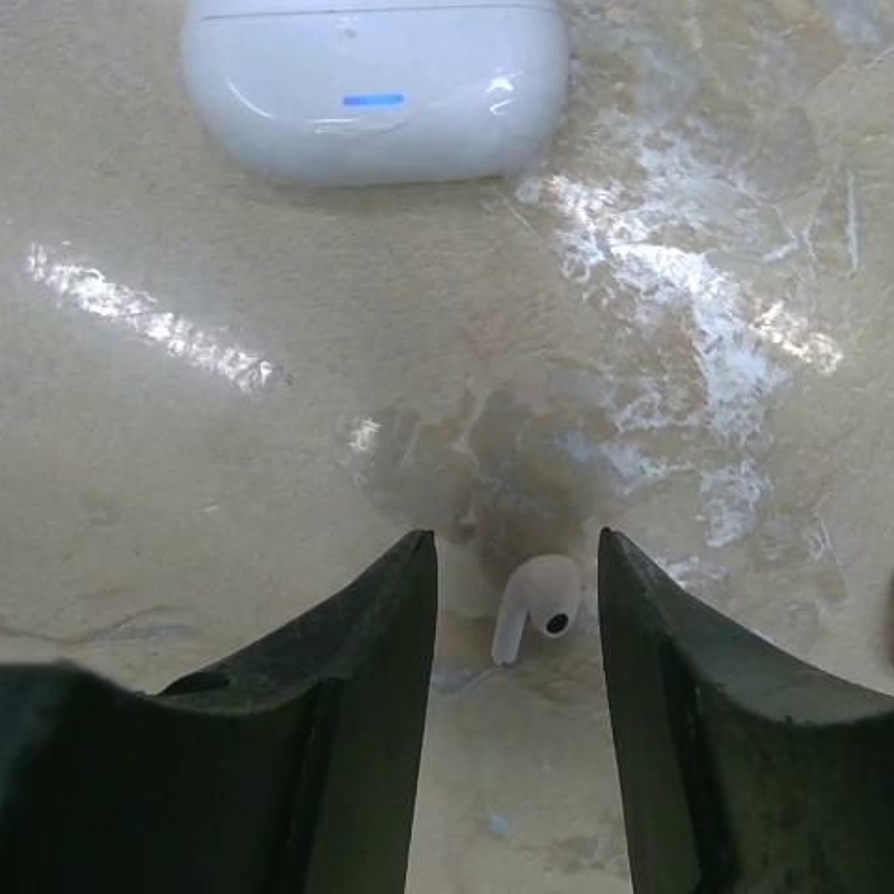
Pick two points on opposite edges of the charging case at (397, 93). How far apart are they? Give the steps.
True size ≈ 6.4 cm
Endpoints: (190, 93), (565, 93)
Size in pixels = 565 - 190 = 375 px
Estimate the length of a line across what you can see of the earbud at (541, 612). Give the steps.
True size ≈ 1.7 cm
Endpoints: (501, 602), (572, 620)
Size in pixels = sqrt((572 - 501)^2 + (620 - 602)^2) = 73 px
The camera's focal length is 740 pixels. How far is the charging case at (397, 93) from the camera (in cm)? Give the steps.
Distance = focal length * true size / size in pixels = 740 * 6.4 / 375 = 12.6 cm
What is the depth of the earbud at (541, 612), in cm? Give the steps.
Distance = focal length * true size / size in pixels = 740 * 1.7 / 73 = 17.2 cm
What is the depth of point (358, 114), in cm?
12.3
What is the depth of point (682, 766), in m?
0.070
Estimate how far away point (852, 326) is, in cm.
16.0
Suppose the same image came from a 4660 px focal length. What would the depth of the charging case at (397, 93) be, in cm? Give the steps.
Distance = focal length * true size / size in pixels = 4660 * 6.4 / 375 = 79.5 cm
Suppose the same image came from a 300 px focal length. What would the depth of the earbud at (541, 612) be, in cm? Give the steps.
Distance = focal length * true size / size in pixels = 300 * 1.7 / 73 = 7.0 cm
